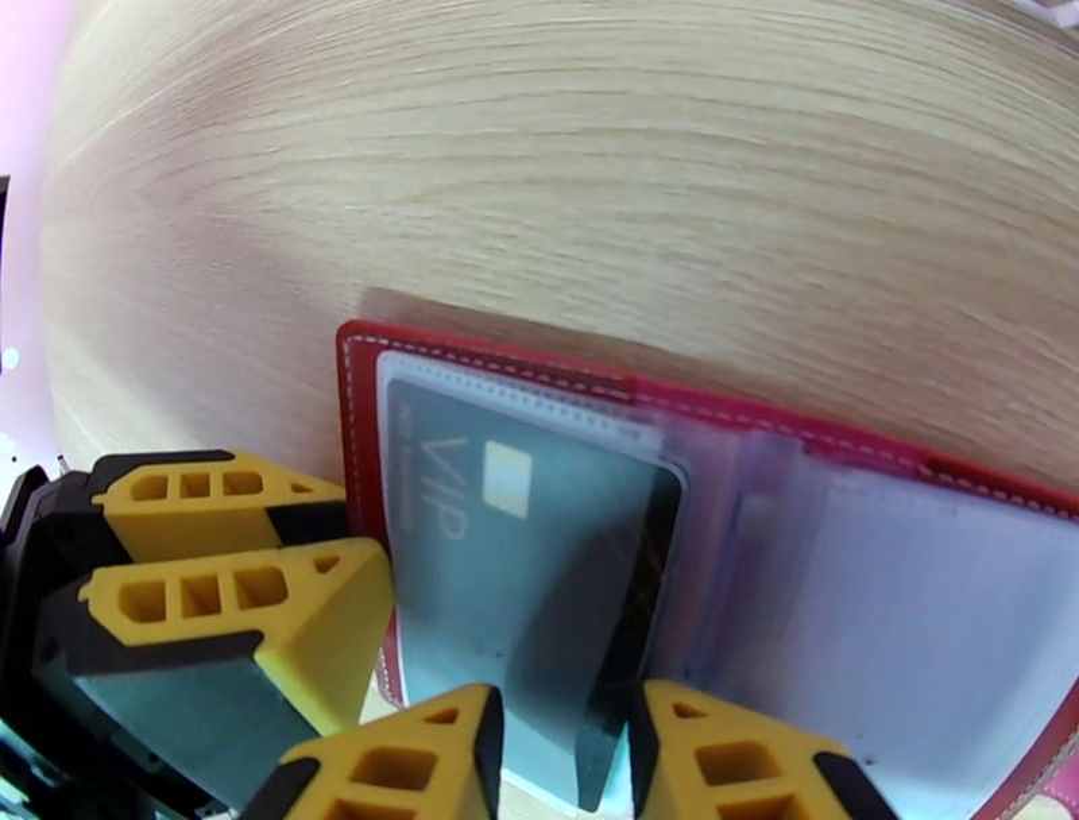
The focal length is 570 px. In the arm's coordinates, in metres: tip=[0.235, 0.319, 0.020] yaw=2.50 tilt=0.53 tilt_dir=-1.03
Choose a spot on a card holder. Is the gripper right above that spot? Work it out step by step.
Card holder: pixel (826, 602)
Where the gripper would land: (582, 691)
Offset right in the picture ≈ 0.037 m
Offset up in the picture ≈ 0.026 m
Picture right, in the arm's axes = (cos(yaw), sin(yaw)) = (cos(2.50), sin(2.50)) = (-0.801, 0.598)
Picture up, in the arm's axes = (-sin(yaw), cos(yaw)) = (-0.598, -0.801)
Move = offset right × picture right + offset up × picture up = 0.037 × (-0.801, 0.598) + 0.026 × (-0.598, -0.801) = (-0.045, 0.001) m
New position = tip + move = (0.235, 0.319) + (-0.045, 0.001) = (0.190, 0.320) m
Length of the move = √((-0.045)² + 0.001²) = 0.045 m
Lined up (within 0.02 m)? 0.045 ≥ 0.02, so no
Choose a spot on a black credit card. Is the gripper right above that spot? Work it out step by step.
Black credit card: pixel (530, 533)
Where the gripper would land: (582, 691)
Offset right in the picture ≈ -0.010 m
Offset up in the picture ≈ 0.030 m
Picture right, in the arm's axes = (cos(yaw), sin(yaw)) = (cos(2.50), sin(2.50)) = (-0.801, 0.598)
Picture up, in the arm's axes = (-sin(yaw), cos(yaw)) = (-0.598, -0.801)
Move = offset right × picture right + offset up × picture up = -0.010 × (-0.801, 0.598) + 0.030 × (-0.598, -0.801) = (-0.010, -0.030) m
New position = tip + move = (0.235, 0.319) + (-0.010, -0.030) = (0.225, 0.289) m
Length of the move = √((-0.010)² + (-0.030)²) = 0.032 m
Lined up (within 0.02 m)? 0.032 ≥ 0.02, so no
